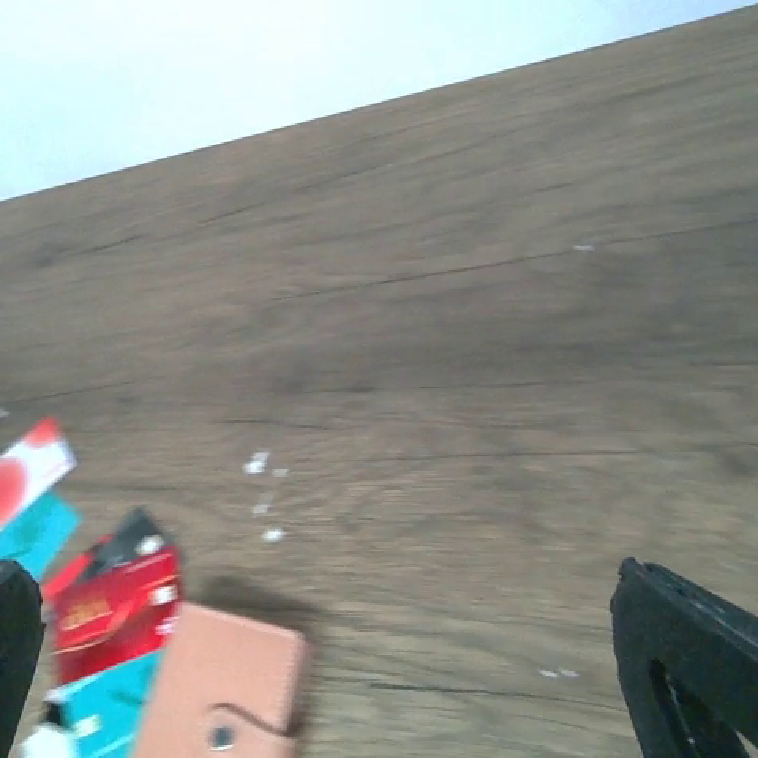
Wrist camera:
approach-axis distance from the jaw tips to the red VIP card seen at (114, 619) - 0.186 m
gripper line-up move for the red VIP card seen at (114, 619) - left 0.120 m, then down 0.202 m
